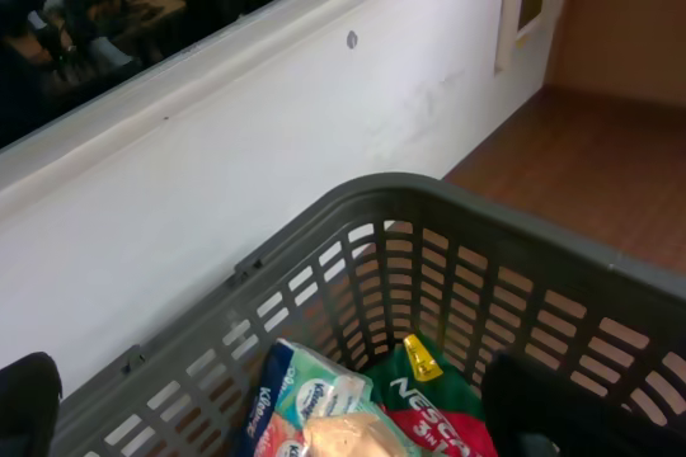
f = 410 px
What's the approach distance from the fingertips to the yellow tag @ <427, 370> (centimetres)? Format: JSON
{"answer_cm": 26.2}

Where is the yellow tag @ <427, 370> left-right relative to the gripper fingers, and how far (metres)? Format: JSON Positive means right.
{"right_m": 0.157}

